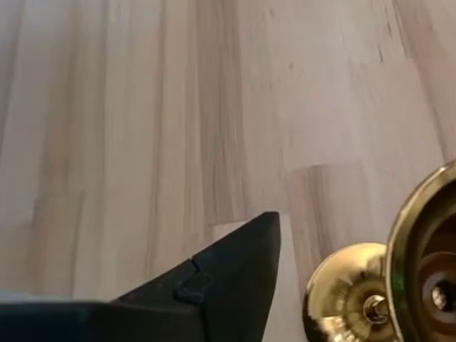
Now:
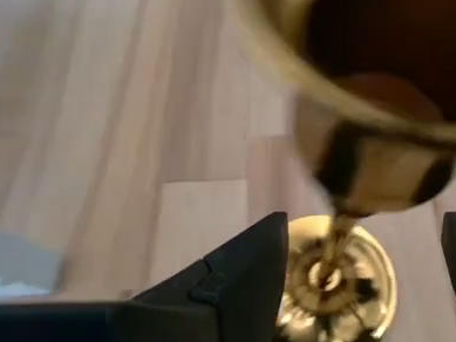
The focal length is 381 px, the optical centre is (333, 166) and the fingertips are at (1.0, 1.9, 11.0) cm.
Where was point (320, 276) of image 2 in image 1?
[371, 308]
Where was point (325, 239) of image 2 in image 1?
[369, 272]
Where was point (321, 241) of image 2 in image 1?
[366, 274]
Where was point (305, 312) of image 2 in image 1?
[356, 337]
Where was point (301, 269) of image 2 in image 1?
[355, 300]
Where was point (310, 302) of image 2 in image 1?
[361, 329]
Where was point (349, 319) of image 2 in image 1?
out of view
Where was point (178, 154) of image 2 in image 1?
[221, 194]
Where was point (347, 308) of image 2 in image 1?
[396, 337]
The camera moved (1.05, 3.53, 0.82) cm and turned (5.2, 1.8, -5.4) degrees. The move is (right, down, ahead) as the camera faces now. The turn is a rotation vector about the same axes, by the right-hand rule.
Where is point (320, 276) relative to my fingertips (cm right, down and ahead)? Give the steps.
Same point in image 1: (371, 308)
Lens distortion: small
Corrected for the turn = (371, 308) rotated by (-5.2, -1.8, 5.4) degrees = (345, 351)
Disparity in y = 351 − 276 = 75 px
Pixels from centre = 351 − 166 = 185 px
Depth = (focal length × move down − pixels from centre × move ahead) / disparity = (381 × 3.53 − 185 × 0.82) / 75 = (1344.93 − 151.7) / 75 = 1193.23 / 75 = 15.9 cm
Right of the camera = (x − centre x) × depth / focal length = (320 − 333) × 15.9 / 381 = -0.5 cm
Down from the camera = (y − centre y) × depth / focal length = (276 − 166) × 15.9 / 381 = 4.6 cm
Offset = (right, down, depth) − fingertips = (-0.5, 4.6, 15.9) − (1.0, 1.9, 11.0) = (-1.5, 2.7, 4.9) cm
If I closed now, would that point be between the fingertips? no
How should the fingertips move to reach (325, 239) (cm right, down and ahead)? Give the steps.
Same point in image 1: (369, 272)
Lens distortion: small
Corrected for the turn = (369, 272) rotated by (-5.2, -1.8, 5.4) degrees = (346, 312)
Disparity in y = 312 − 239 = 73 px
Pixels from centre = 312 − 166 = 146 px
Depth = (focal length × move down − pixels from centre × move ahead) / disparity = (381 × 3.53 − 146 × 0.82) / 73 = (1344.93 − 119.72) / 73 = 1225.21 / 73 = 16.8 cm
Right of the camera = (x − centre x) × depth / focal length = (325 − 333) × 16.8 / 381 = -0.4 cm
Down from the camera = (y − centre y) × depth / focal length = (239 − 166) × 16.8 / 381 = 3.2 cm
Offset = (right, down, depth) − fingertips = (-0.4, 3.2, 16.8) − (1.0, 1.9, 11.0) = (-1.4, 1.3, 5.8) cm
If I closed now, would that point be between the fingertips? no
